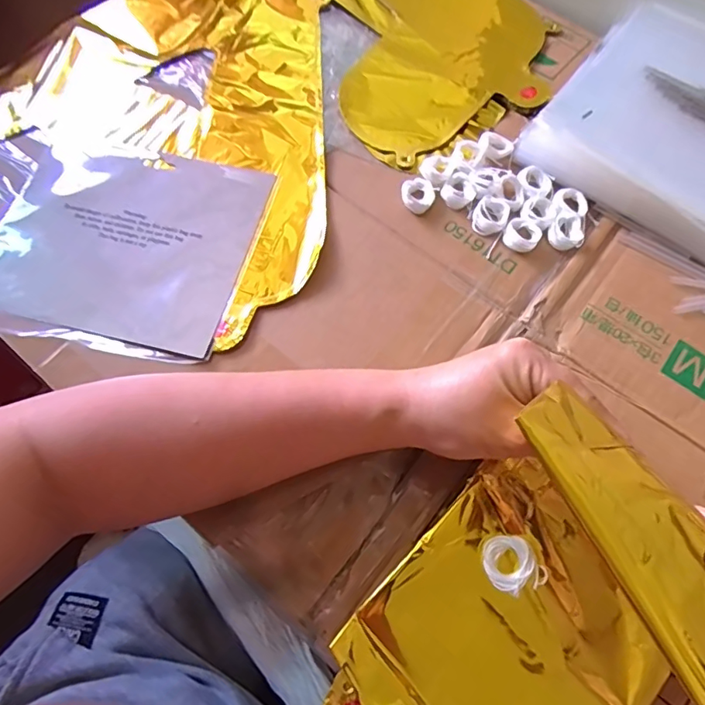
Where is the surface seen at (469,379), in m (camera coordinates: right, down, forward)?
(0.063, 0.014, 0.275)

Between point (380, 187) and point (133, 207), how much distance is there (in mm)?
200

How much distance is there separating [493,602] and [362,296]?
0.710ft

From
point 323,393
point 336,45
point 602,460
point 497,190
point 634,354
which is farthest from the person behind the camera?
point 336,45

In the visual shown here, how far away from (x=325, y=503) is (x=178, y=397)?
0.120 meters

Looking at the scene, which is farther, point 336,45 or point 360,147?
point 336,45

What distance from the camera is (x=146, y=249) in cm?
39.9

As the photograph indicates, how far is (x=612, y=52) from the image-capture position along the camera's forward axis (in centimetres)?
46.4

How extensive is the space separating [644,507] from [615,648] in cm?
11.8

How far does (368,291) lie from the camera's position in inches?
14.92

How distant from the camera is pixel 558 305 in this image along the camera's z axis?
0.379 metres

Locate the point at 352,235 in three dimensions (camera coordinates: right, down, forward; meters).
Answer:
(0.000, -0.091, 0.399)

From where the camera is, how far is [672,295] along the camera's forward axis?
15.10 inches

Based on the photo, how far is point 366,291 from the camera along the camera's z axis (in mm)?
379

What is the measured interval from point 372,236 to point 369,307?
0.063 m

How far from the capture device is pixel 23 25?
0.585 m

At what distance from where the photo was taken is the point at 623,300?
0.382 metres

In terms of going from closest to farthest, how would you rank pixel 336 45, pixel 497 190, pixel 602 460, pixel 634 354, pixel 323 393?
pixel 602 460 → pixel 323 393 → pixel 634 354 → pixel 497 190 → pixel 336 45

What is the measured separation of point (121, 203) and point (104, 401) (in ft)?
0.712

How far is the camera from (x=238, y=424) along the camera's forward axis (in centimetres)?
27.2

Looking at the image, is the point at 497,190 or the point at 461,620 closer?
the point at 461,620

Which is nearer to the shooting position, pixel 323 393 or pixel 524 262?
pixel 323 393

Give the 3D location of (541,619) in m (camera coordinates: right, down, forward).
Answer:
(0.109, 0.153, 0.294)
